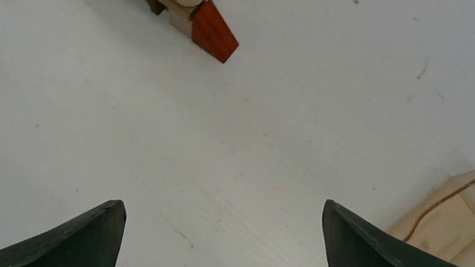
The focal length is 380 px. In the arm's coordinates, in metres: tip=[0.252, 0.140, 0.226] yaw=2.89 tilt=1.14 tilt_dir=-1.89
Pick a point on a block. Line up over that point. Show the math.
Block: at (212, 34)
Where the gripper would land: (199, 240)
Gap right in the picture ≈ 0.005 m
Gap up in the picture ≈ 0.198 m
Picture right, in the arm's axes = (cos(yaw), sin(yaw)) = (cos(2.89), sin(2.89)) = (-0.969, 0.249)
Picture up, in the arm's axes = (-sin(yaw), cos(yaw)) = (-0.249, -0.969)
Move = gap right × picture right + gap up × picture up = 0.005 × (-0.969, 0.249) + 0.198 × (-0.249, -0.969) = (-0.054, -0.191) m
Goal = tip + move = (0.252, 0.140) + (-0.054, -0.191) = (0.198, -0.051) m
Distance to move = √((-0.054)² + (-0.191)²) = 0.198 m
Lined up before moving (within 0.02 m)? 0.198 ≥ 0.02, so no
